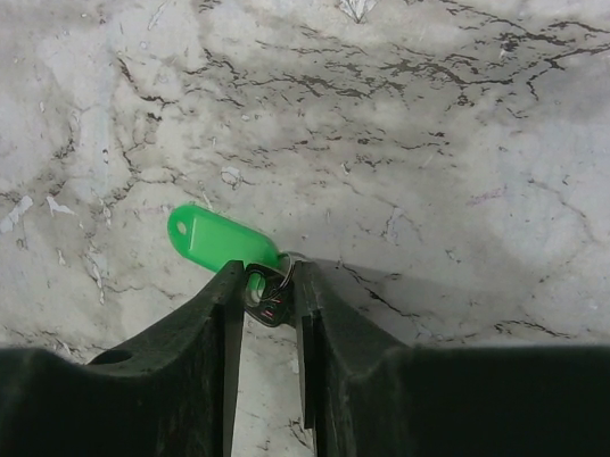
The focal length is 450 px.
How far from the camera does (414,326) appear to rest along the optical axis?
0.469 feet

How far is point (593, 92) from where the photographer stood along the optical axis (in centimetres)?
10.7

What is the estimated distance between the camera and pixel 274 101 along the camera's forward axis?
14.2 cm

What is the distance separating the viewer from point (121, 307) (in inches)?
7.87

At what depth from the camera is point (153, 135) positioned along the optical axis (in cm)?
16.6

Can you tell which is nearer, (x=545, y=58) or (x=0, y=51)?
(x=545, y=58)

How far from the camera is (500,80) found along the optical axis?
11.5cm

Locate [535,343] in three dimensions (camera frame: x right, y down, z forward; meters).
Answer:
(0.065, 0.033, 0.129)

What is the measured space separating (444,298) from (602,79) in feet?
0.230

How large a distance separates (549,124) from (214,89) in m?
0.101

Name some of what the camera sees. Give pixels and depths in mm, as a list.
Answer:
- green key (222, 240): 162 mm

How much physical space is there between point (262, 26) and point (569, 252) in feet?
0.359

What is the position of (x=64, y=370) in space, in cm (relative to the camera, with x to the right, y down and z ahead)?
(-1.9, 1.1, 3.4)

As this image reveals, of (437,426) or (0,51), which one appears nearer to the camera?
(437,426)

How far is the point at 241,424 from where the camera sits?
18.7cm

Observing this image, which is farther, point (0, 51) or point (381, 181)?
point (0, 51)

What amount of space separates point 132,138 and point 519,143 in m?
0.135

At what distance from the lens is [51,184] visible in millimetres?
198
